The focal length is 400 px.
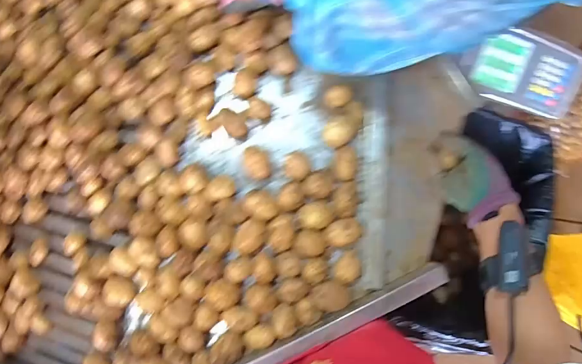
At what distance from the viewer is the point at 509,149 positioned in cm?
70.6

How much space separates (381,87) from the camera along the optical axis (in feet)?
1.846

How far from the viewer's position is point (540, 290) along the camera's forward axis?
1.101 ft

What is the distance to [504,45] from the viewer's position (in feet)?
1.874

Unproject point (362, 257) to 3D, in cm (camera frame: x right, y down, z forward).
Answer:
(9.8, 10.5, 53.6)

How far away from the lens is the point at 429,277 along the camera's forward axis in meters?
0.505

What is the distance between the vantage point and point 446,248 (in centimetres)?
83.8

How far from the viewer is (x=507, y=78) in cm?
61.0

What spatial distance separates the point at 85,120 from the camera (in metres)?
0.534

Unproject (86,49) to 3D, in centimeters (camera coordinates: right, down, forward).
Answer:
(-32.1, -21.5, 53.0)

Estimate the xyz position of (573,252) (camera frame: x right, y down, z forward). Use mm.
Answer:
(749, 164, 844)

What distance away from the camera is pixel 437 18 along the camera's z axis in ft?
1.002
